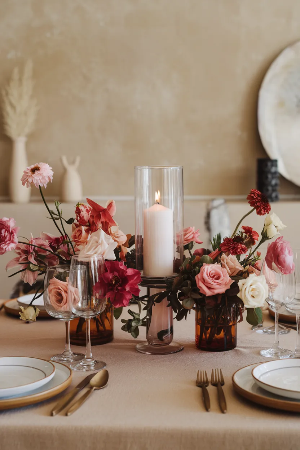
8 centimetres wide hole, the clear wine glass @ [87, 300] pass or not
yes
